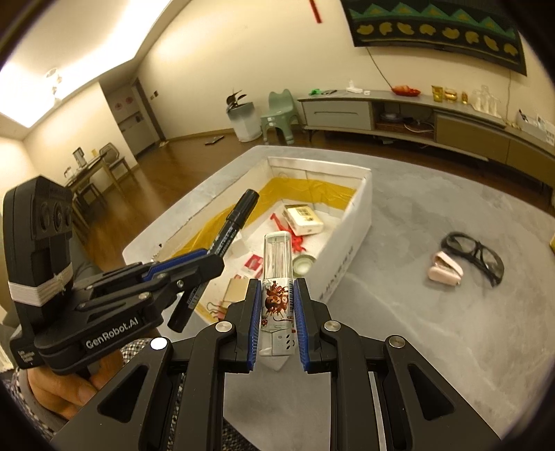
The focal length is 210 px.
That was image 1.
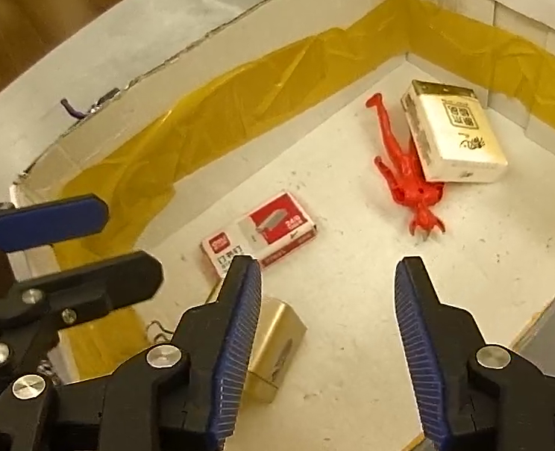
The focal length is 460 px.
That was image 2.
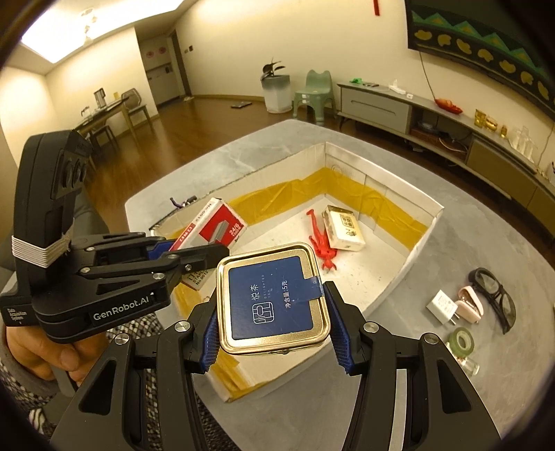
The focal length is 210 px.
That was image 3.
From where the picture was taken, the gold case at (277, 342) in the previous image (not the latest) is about 24 centimeters away.
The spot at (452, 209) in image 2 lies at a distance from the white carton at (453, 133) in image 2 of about 5 centimeters.
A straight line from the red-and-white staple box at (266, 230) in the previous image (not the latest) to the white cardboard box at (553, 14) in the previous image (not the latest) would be 22 centimeters long.
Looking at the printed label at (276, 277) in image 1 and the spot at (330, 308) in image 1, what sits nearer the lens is the printed label at (276, 277) in image 1.
